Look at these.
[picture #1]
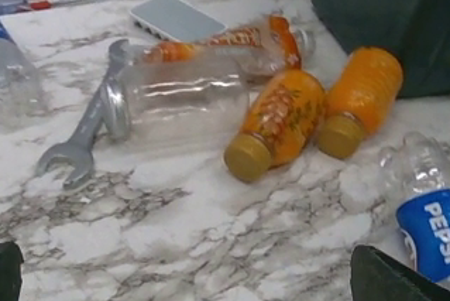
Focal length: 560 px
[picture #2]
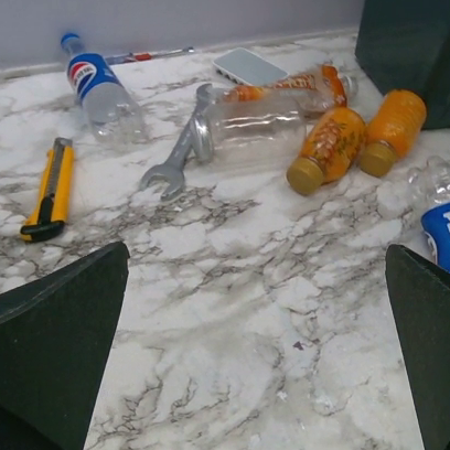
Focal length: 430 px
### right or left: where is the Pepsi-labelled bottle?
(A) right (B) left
(B)

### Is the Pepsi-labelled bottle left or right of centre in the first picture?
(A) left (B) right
(A)

